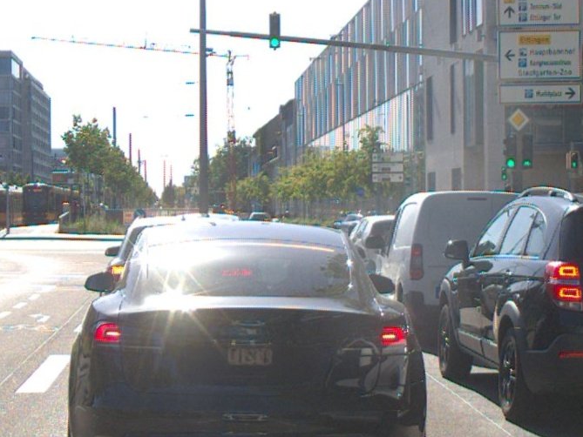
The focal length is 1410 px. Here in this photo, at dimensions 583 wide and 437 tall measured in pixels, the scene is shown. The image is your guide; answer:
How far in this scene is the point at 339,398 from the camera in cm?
702

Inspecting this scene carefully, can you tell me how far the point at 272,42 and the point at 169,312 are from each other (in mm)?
27736

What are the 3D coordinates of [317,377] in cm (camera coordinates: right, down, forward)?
(13, 77, 713)

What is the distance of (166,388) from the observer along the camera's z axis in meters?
7.01

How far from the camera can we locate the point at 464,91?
75.8 meters

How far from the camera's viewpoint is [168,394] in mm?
7025

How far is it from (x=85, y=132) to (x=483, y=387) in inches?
2549

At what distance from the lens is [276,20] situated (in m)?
34.5

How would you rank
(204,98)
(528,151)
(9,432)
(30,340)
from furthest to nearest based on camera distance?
(528,151) > (204,98) > (30,340) > (9,432)

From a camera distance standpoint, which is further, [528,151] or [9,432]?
[528,151]

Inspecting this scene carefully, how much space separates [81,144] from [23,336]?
5840 centimetres

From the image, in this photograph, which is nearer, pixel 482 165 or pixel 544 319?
pixel 544 319

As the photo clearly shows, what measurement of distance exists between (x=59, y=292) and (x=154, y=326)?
18620 mm

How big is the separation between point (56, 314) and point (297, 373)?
44.7 ft

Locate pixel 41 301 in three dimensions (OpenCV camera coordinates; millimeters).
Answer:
(-4129, 1304, 23074)

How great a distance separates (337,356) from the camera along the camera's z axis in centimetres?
714

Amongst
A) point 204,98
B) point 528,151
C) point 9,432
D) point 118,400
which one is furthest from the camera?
point 528,151

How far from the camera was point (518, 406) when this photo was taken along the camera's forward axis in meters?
10.8

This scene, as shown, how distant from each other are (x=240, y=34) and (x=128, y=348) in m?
28.0

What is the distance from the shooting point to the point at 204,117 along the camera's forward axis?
70086 millimetres

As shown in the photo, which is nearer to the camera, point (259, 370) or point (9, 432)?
point (259, 370)

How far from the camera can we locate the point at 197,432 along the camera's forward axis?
23.0 ft

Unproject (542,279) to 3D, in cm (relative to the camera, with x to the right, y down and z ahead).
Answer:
(181, 42, 1024)
